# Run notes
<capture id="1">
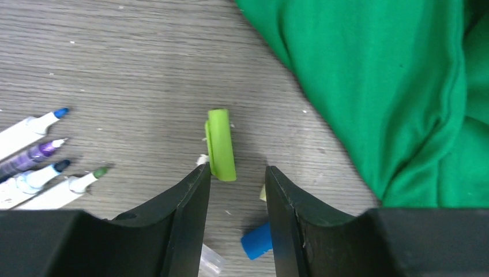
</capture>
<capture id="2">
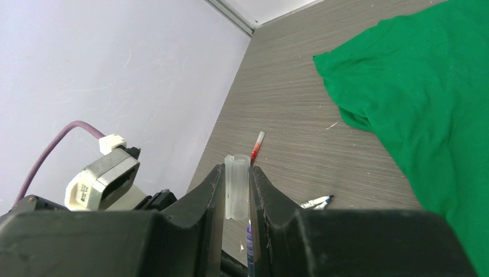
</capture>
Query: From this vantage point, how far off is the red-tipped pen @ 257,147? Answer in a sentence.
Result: It's 57.2 cm away.
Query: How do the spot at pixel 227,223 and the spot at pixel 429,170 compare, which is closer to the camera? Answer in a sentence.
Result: The closer one is the spot at pixel 429,170.
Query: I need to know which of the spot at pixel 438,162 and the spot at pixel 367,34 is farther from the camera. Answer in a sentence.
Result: I think the spot at pixel 367,34.
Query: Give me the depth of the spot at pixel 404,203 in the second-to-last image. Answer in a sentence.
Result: It's about 14.7 cm away.
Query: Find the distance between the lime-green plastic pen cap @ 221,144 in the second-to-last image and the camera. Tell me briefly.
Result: Close to 13.9 cm.
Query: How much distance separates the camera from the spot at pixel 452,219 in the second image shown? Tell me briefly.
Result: 25.5 cm from the camera.
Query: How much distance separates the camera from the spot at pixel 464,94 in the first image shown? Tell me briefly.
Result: Estimated at 12.2 cm.
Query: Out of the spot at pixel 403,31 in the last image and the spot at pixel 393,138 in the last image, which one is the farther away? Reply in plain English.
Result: The spot at pixel 403,31 in the last image, I'd say.
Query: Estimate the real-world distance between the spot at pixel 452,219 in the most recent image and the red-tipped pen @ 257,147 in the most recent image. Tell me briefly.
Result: Estimated: 37.1 cm.
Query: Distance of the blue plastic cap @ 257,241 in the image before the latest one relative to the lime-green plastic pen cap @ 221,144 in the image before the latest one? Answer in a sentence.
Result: The distance is about 6.3 cm.
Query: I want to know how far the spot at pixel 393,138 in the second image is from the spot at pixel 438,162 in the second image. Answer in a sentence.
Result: It's about 5.3 cm.
